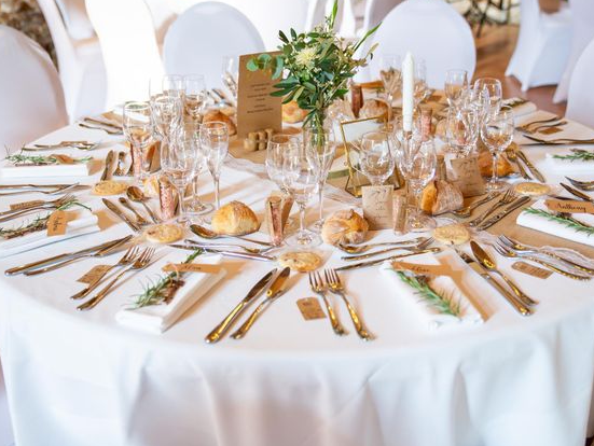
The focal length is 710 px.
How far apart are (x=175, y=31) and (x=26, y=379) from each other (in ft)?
6.68

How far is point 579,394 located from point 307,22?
13.2 feet

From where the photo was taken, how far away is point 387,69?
2.41 metres

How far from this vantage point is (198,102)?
224cm

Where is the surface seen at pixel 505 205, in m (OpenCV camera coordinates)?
(0.51, -0.04, 1.73)

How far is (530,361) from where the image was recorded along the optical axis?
4.16 feet

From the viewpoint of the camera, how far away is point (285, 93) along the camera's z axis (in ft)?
5.99

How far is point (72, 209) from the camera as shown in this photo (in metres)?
1.71

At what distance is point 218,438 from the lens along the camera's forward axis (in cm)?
130

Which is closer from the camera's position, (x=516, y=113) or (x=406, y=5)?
(x=516, y=113)

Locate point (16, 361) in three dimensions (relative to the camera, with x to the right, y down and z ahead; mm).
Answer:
(-548, 271, 1412)

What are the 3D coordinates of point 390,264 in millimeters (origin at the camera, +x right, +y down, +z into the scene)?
(189, 83, 1429)

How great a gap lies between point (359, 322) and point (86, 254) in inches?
24.5

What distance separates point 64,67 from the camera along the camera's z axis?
4863 millimetres

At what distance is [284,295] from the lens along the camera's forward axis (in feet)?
4.46

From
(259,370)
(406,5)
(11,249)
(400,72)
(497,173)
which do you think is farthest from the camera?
(406,5)

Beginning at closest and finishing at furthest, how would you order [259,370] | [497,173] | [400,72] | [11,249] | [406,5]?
[259,370]
[11,249]
[497,173]
[400,72]
[406,5]

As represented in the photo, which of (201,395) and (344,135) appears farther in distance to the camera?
(344,135)

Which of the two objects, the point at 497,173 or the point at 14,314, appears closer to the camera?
the point at 14,314

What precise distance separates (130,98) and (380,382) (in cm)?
355

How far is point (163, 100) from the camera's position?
2092 mm

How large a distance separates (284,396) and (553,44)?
16.5 ft

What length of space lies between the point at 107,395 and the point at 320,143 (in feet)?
2.62
